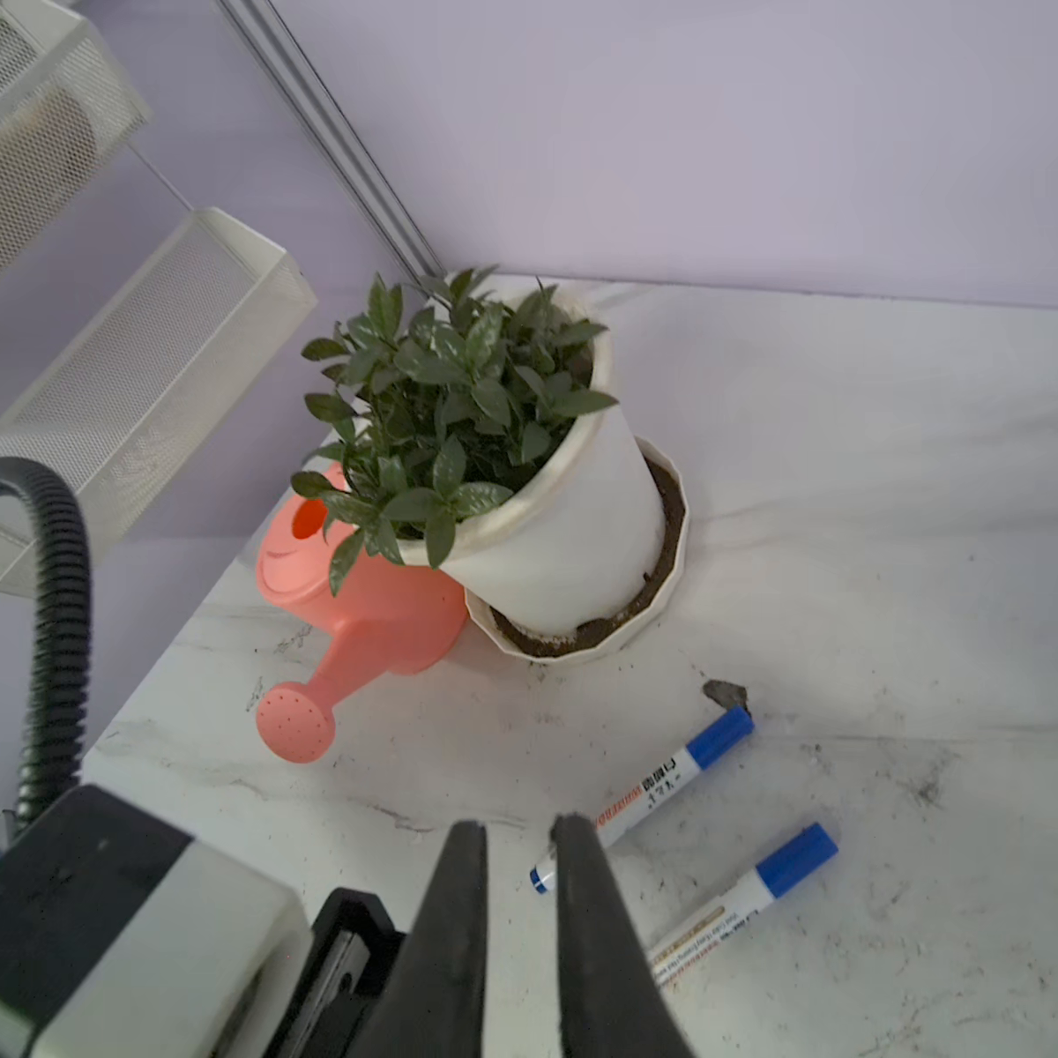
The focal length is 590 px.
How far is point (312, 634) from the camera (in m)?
0.515
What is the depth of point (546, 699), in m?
0.368
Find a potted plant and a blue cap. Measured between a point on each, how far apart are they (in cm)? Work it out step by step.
Potted plant: pixel (582, 541), depth ≈ 30.8 cm
Blue cap: pixel (811, 846), depth ≈ 25.6 cm
Gap across the image ≈ 15.3 cm
Depth gap = 30.8 − 25.6 = 5.2 cm
Distance = √(gap across the image² + depth gap²) = √(15.3² + 5.2²) = 16.2 cm
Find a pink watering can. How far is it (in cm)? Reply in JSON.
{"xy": [394, 619], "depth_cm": 38.7}
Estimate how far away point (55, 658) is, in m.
0.106
